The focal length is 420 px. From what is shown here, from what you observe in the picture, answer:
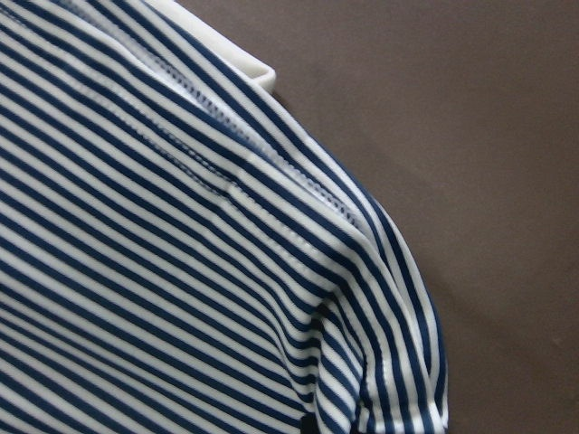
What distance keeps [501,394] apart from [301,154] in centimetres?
12.1

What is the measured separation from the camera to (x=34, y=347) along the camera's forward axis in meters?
0.156

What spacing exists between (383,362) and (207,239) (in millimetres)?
76

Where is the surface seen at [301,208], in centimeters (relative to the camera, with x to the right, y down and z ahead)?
(0.4, -0.3, 14.6)

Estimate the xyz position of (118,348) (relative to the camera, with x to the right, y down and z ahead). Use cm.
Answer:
(-6.3, 4.9, 15.4)

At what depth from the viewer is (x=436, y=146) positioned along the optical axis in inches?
6.28

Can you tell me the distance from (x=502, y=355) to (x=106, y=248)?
0.156 metres

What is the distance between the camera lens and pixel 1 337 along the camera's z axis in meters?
0.155

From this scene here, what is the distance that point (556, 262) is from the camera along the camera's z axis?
0.163 metres

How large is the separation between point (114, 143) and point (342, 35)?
93mm

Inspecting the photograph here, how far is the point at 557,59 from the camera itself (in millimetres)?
162

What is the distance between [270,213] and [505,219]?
91 mm

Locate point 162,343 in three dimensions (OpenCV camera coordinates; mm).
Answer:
(-48, 47, 155)

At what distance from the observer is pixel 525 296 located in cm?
16.2

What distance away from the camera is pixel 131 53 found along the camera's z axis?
0.151 metres

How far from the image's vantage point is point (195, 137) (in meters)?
0.150

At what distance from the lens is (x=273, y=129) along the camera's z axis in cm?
15.3

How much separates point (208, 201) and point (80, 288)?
0.184ft
